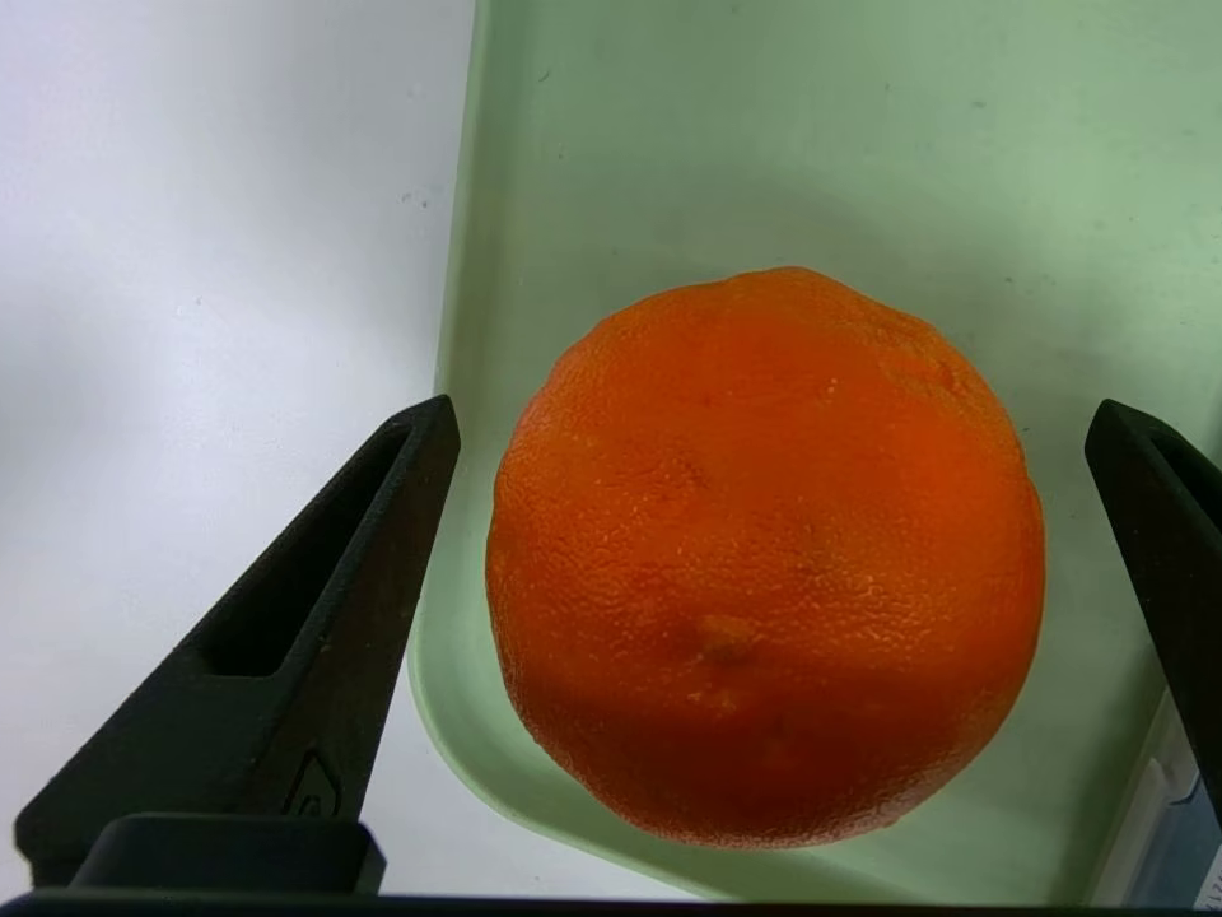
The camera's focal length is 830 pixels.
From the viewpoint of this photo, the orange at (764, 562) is 8 centimeters away.
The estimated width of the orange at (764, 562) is 6 centimeters.
